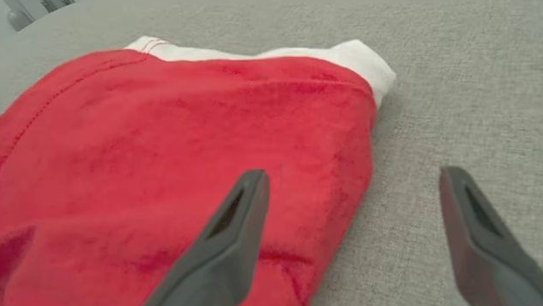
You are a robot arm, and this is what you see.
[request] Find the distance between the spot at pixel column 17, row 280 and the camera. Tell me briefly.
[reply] Around 15.2 cm.
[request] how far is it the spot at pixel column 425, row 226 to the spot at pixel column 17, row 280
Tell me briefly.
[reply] About 14.3 cm.
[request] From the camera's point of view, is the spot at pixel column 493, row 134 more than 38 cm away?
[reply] No
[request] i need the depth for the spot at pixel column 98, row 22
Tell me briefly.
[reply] The depth is 46.2 cm.
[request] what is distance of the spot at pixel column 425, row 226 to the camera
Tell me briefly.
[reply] 15.8 cm, roughly.
